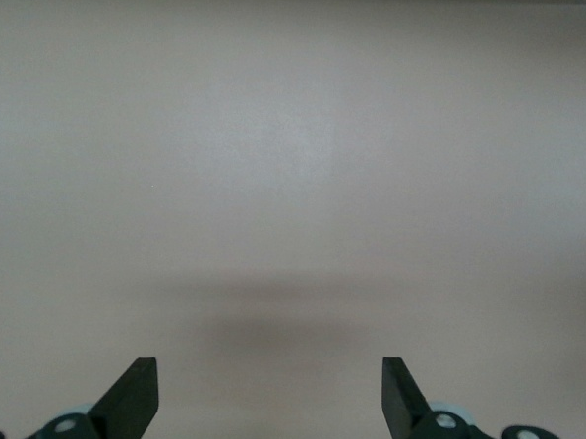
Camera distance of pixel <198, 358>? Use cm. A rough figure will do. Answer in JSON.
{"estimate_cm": 59}
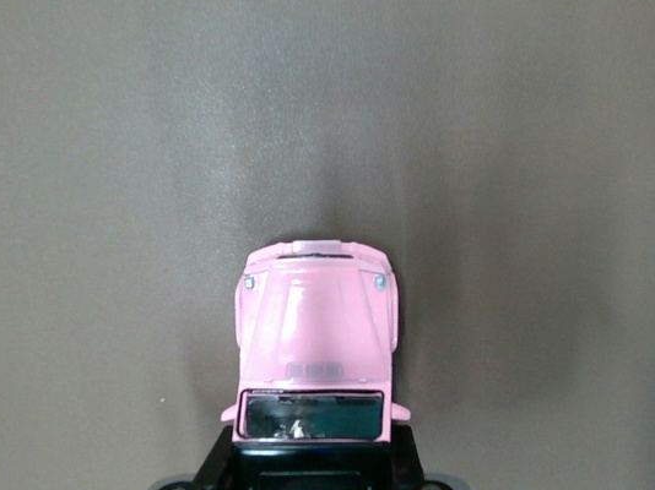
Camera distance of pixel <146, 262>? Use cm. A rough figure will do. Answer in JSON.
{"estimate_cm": 16}
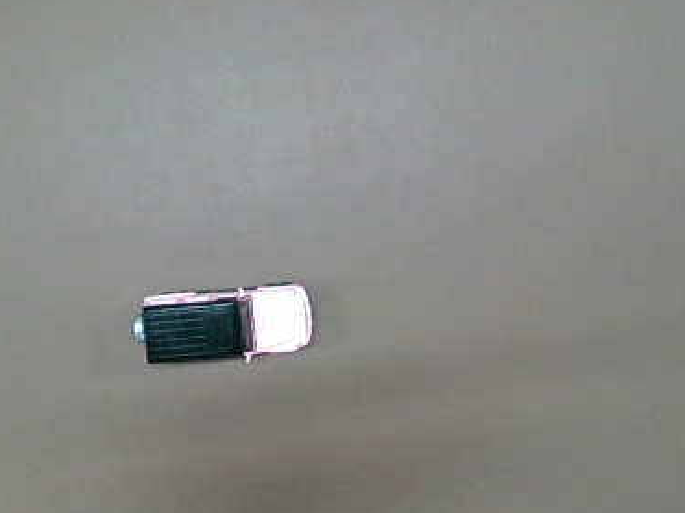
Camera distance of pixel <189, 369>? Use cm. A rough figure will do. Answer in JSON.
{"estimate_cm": 55}
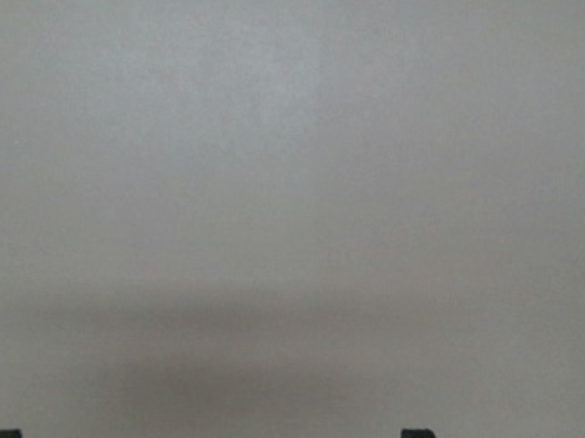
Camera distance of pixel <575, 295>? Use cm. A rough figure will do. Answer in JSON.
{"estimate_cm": 61}
